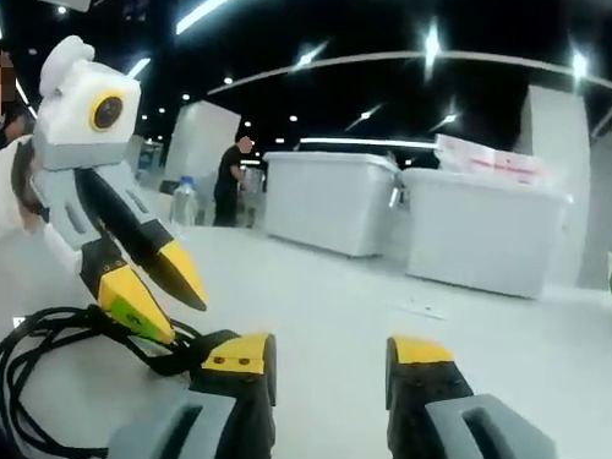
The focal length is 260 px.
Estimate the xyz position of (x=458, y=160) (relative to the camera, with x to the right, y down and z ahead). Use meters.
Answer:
(0.344, -0.154, 0.500)

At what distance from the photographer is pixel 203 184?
4.378m

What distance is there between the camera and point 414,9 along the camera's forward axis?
1713mm

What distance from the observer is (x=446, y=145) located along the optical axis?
0.507 m

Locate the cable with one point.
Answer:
(17, 378)

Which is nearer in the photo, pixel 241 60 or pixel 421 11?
pixel 421 11

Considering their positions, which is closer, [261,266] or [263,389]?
[263,389]

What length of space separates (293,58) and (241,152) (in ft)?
5.044

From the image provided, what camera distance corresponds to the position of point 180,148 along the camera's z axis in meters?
4.409

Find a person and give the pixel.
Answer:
(230, 178)

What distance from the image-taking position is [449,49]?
6.467ft

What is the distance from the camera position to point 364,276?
0.517m

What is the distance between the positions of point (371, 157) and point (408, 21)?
2539 millimetres

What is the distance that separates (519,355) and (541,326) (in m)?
0.145

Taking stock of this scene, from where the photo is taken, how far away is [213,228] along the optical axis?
0.806 m

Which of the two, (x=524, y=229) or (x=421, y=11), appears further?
(x=421, y=11)

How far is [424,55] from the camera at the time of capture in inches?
85.15

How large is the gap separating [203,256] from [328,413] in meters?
0.380

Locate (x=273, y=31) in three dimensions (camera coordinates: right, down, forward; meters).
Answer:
(-0.507, -2.504, 2.581)
